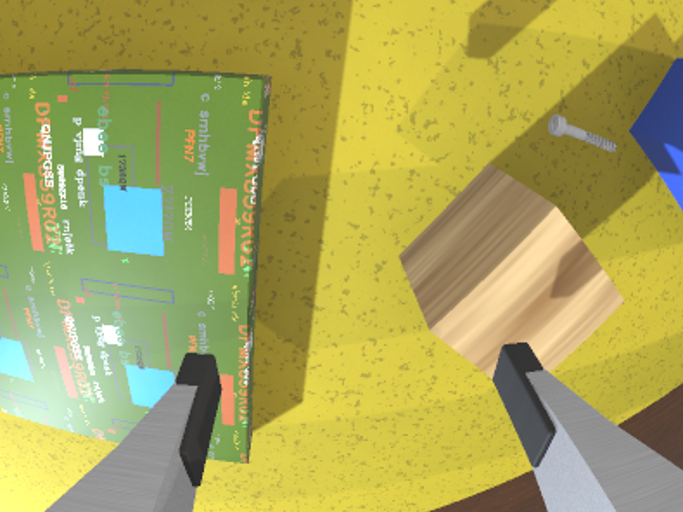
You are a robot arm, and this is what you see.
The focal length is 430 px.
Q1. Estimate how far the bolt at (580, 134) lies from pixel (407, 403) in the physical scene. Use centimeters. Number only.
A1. 13.7

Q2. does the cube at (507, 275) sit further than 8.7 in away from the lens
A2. no

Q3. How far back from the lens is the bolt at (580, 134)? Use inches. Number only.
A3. 5.3

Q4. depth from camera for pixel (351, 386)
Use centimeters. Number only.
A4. 18.2

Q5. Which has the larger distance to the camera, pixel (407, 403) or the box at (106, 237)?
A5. pixel (407, 403)

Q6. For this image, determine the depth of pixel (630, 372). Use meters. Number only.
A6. 0.198

